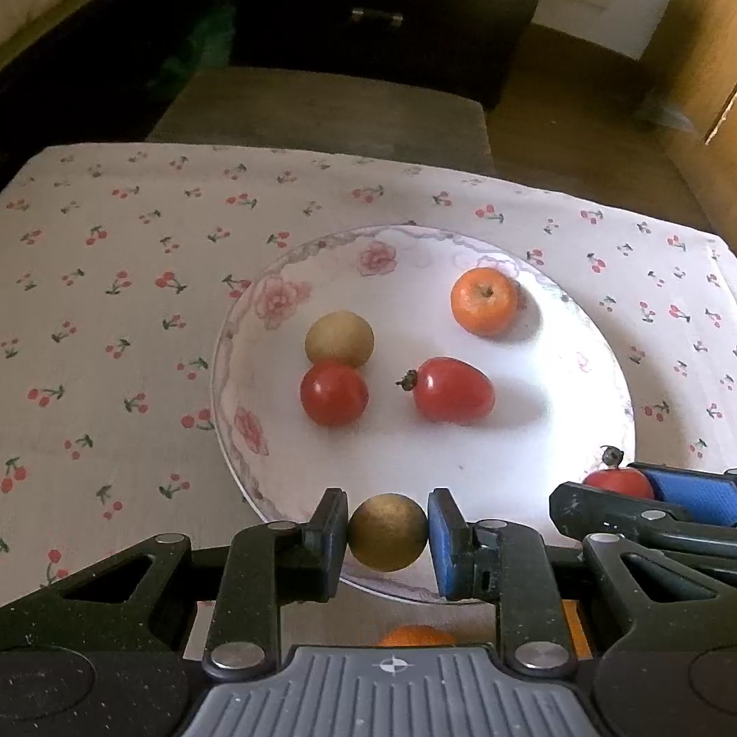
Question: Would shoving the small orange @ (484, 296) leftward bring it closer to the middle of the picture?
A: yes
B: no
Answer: A: yes

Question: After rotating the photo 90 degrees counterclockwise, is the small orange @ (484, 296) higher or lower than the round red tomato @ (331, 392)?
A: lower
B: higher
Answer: B: higher

